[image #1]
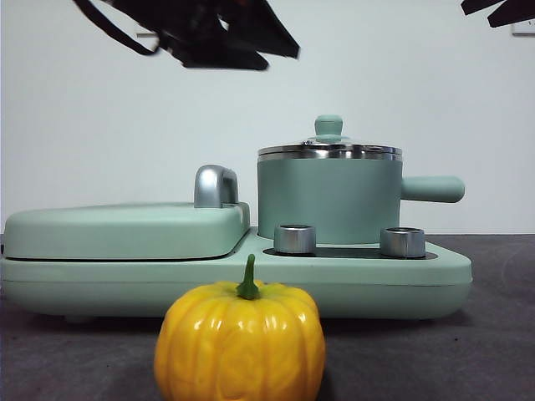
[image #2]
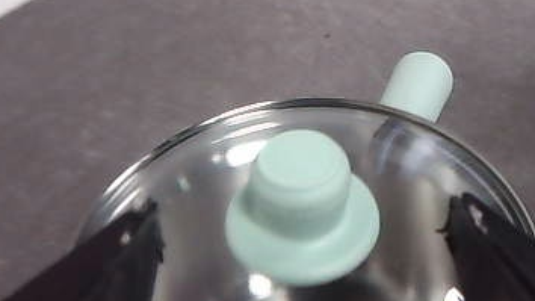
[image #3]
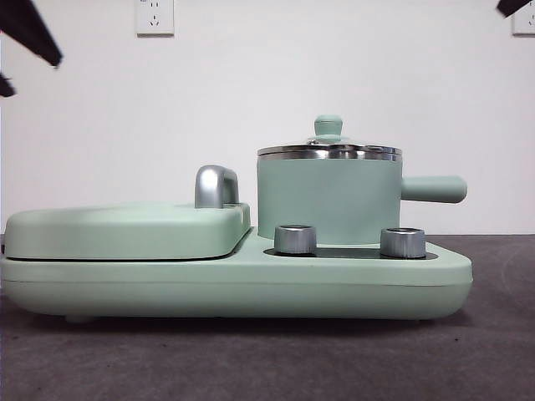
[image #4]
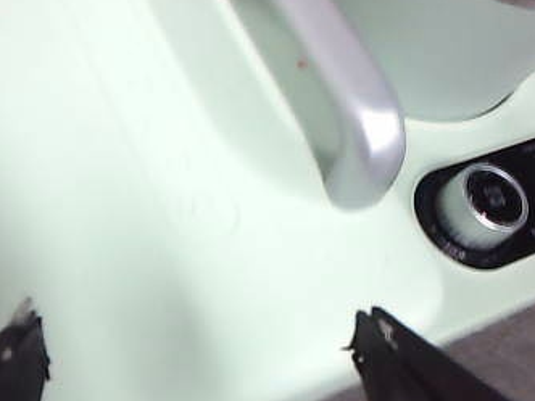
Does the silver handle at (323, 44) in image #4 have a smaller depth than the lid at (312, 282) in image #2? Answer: no
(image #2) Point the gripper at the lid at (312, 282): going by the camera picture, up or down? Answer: down
